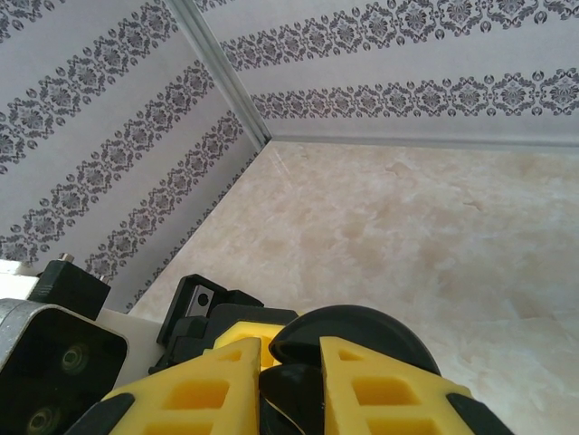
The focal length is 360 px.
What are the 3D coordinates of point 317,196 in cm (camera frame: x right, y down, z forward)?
(5.1, -4.7, 66.5)

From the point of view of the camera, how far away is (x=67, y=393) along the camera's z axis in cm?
10.4

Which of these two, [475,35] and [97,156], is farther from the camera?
[97,156]

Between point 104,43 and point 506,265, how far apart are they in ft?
2.413

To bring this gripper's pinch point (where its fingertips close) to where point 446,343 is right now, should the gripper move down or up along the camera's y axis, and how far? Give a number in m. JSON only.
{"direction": "down", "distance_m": 0.102}

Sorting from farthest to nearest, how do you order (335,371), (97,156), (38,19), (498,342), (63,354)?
(97,156) → (38,19) → (498,342) → (63,354) → (335,371)

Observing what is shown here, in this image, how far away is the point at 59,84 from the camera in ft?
1.964

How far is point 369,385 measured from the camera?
71mm

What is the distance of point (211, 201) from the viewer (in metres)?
0.870

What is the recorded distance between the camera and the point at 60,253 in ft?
2.136

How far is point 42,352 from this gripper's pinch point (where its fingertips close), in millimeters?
71

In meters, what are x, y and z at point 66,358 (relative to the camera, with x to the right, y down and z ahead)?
(-0.066, 0.041, 0.105)

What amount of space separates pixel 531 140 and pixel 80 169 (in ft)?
2.496

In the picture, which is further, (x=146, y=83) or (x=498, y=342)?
(x=146, y=83)

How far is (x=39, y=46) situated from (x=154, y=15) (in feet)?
0.722

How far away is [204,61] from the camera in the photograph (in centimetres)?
78.6

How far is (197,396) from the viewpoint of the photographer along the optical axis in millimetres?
73

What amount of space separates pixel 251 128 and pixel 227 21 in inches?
10.24

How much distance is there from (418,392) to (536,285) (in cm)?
42.2

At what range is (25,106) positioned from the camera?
57.1cm

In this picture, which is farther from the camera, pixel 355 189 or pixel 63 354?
pixel 355 189

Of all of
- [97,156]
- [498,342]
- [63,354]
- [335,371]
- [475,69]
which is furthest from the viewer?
[97,156]

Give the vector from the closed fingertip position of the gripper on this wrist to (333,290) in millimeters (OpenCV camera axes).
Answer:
(62, 64, 422)

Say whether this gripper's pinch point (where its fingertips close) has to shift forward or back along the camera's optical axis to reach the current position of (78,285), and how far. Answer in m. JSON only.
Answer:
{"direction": "forward", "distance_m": 0.030}

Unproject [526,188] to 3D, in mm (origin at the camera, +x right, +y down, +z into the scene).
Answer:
(325, -44, 482)

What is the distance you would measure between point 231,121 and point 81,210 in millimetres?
393

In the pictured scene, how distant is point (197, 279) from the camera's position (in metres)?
0.172
